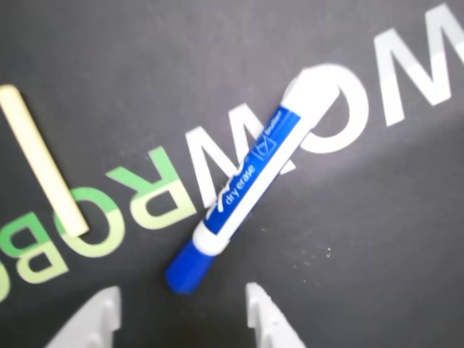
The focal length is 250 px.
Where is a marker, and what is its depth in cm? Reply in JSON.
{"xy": [309, 94], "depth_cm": 9.9}
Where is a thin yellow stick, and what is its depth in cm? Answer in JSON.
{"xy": [13, 106], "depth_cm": 12.0}
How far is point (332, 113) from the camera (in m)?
0.116
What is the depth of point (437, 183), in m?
0.119
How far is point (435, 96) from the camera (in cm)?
11.1
